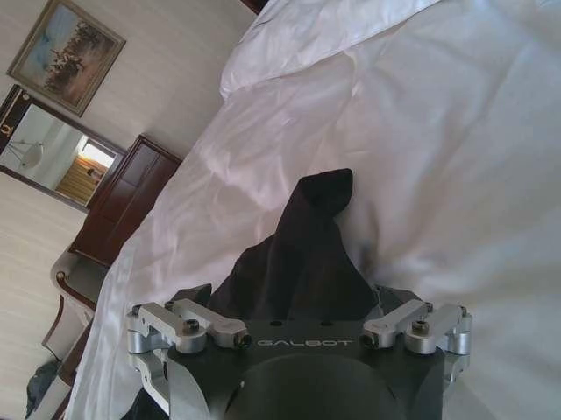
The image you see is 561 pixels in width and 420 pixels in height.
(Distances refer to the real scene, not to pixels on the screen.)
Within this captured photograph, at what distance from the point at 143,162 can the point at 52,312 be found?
1.895 metres

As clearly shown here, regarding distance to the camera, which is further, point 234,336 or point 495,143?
point 495,143

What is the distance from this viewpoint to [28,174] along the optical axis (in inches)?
120.05

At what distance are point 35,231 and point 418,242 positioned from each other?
3.820 meters

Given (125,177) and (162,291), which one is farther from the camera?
(125,177)

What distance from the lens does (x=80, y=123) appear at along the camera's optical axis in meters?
3.086

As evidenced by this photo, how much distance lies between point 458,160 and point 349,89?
0.833 feet

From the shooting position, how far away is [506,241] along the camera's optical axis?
17.8cm

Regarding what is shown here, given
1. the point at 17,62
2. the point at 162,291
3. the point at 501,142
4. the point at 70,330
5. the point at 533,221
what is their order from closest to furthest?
the point at 533,221
the point at 501,142
the point at 162,291
the point at 17,62
the point at 70,330

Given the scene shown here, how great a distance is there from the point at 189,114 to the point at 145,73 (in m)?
0.522

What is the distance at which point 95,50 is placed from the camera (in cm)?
300.6

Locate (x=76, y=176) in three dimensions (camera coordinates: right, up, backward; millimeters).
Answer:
(-1869, 336, -3178)

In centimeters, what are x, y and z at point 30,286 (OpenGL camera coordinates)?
(-240.5, -72.4, -331.2)

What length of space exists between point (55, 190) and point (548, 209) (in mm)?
3696

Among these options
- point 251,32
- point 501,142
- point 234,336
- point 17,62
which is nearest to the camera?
point 234,336

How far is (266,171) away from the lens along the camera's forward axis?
527 millimetres

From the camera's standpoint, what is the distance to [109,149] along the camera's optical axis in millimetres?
3185

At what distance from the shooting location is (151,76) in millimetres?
3193

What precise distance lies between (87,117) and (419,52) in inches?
135.28

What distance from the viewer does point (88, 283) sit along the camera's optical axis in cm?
293.9

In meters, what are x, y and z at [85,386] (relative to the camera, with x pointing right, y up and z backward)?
(-0.432, -0.393, -0.767)

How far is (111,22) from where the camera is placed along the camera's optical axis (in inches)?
118.04
